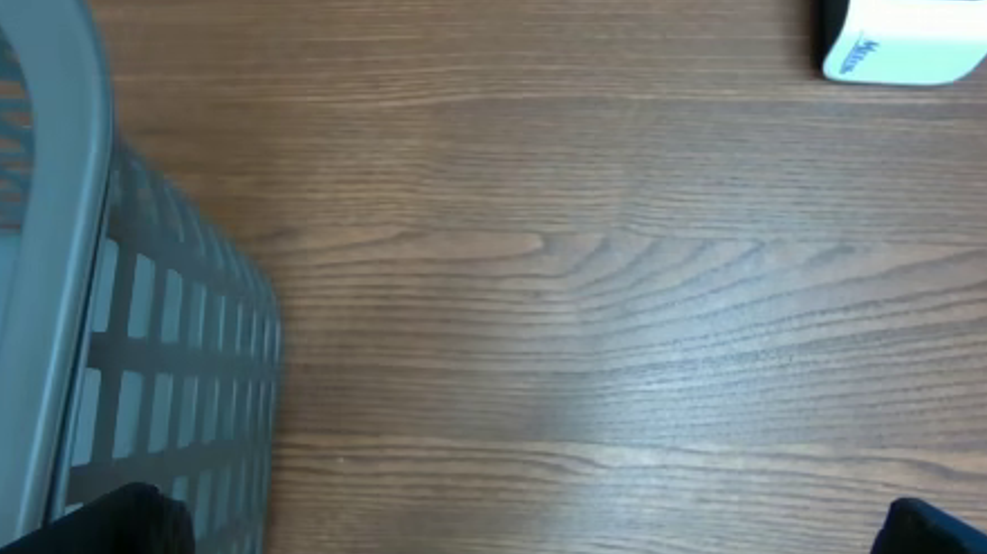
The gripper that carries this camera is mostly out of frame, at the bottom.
Q1. Robot self-check: advance 6 inches in gripper direction; still short of the grey plastic basket located at (45, 335)?
A1. no

Q2. What lateral offset do the fingertips have to make up to be aligned with the grey plastic basket located at (45, 335)?
A2. left by 3.9 inches

